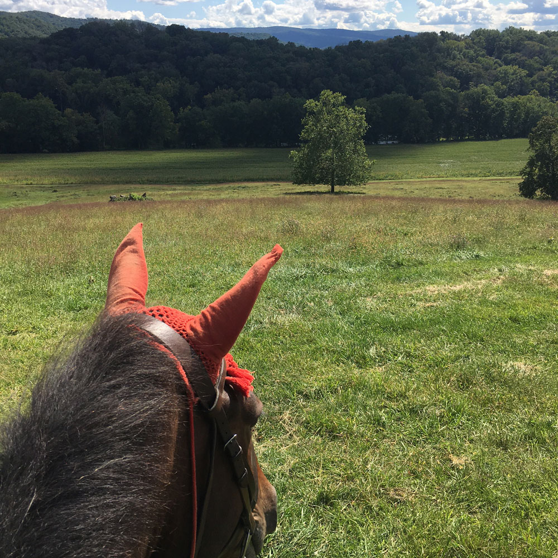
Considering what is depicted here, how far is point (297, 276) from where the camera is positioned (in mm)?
8500

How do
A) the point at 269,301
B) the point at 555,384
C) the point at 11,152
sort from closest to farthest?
the point at 555,384 → the point at 269,301 → the point at 11,152

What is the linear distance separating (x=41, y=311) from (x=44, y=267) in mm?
2847

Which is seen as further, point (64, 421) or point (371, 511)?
point (371, 511)

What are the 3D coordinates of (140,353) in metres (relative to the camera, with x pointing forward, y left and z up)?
(1.07, 0.35, -0.19)

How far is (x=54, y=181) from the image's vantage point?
44.2 metres

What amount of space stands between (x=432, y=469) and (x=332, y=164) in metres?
34.3

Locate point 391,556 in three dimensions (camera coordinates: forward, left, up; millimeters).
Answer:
(2457, -646, -1586)

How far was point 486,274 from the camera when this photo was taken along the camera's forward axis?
833 cm

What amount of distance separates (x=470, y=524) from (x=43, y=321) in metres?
5.95

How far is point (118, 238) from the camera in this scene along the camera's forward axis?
12.6 metres

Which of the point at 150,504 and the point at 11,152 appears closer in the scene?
the point at 150,504

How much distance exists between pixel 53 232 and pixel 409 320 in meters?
11.6

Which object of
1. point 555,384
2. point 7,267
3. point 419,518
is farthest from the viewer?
point 7,267

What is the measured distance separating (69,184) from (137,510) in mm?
46918

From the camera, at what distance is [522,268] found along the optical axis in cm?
863

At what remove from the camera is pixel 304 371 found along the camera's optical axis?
454 centimetres

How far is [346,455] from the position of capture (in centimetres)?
324

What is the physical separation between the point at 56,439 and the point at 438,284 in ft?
25.1

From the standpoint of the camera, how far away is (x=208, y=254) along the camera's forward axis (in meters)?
10.5

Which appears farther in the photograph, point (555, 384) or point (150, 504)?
point (555, 384)

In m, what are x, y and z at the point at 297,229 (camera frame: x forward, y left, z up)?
(12.69, -0.54, 1.46)

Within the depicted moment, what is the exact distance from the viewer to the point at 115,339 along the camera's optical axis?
3.53 feet
